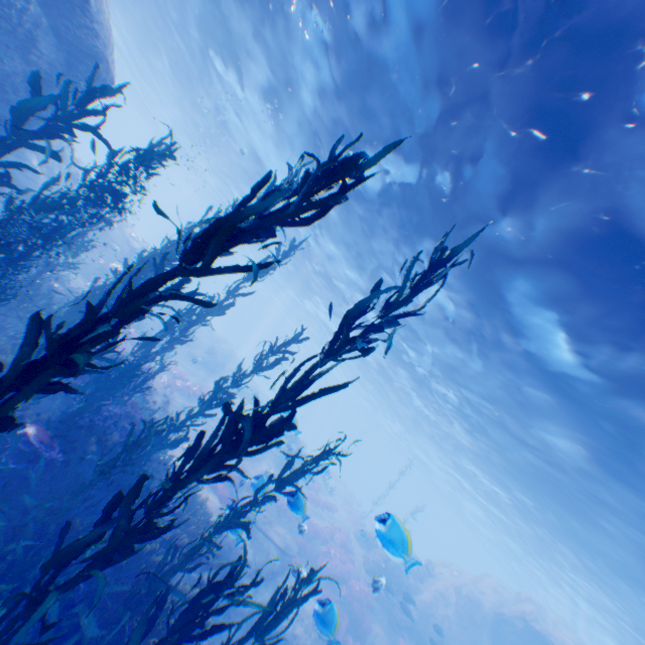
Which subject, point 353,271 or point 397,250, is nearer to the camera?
point 397,250

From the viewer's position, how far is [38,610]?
326 cm

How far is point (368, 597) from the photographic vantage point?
57.3ft

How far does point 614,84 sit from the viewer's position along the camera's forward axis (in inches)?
204

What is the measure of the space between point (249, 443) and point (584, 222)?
8.05 metres

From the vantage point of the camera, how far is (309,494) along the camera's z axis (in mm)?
23438

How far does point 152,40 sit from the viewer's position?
22.0 metres

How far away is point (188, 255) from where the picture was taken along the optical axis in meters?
3.08

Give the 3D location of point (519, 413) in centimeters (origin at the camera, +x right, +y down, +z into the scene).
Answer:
(896, 415, 1467)

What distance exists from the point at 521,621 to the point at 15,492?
26.8 m

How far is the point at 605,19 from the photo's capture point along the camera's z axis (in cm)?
480

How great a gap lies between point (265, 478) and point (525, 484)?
63.6 feet

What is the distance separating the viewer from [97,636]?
535cm

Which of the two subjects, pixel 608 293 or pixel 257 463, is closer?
pixel 608 293

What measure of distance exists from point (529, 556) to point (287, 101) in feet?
141

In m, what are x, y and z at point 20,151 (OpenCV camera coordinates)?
(-11.57, -6.55, 12.37)

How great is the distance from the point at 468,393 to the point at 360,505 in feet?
88.5

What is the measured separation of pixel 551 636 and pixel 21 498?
26812 mm

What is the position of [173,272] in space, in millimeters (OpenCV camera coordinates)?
(-1463, -491, 3174)

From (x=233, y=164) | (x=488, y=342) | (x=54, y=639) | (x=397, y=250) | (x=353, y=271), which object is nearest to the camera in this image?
(x=54, y=639)

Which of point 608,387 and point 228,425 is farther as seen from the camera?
point 608,387

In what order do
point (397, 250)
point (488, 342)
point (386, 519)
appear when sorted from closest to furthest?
point (386, 519), point (488, 342), point (397, 250)

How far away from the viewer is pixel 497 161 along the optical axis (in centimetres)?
763
